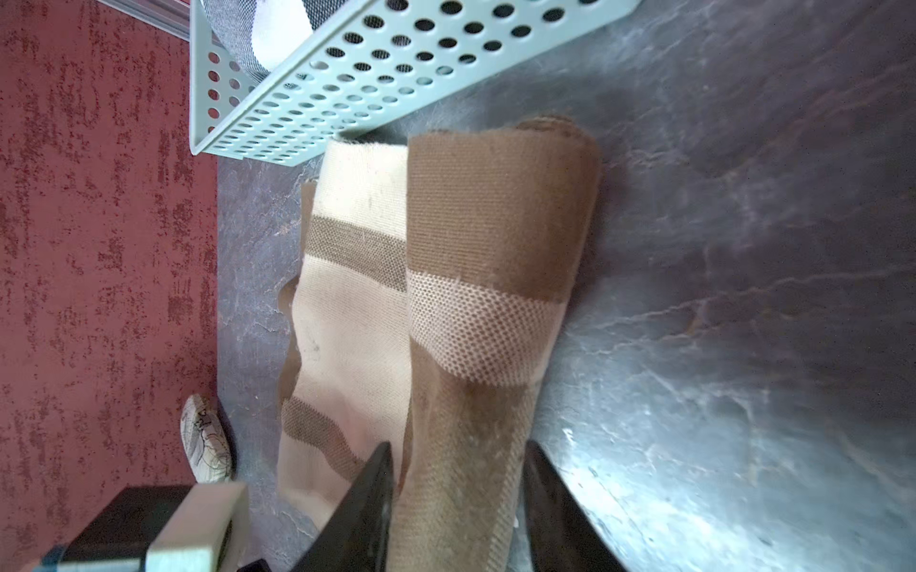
Is the loose roll at (495, 222) positioned less than 5.6 in from the arm's fingertips? Write 1 for yes and 0 for no.
1
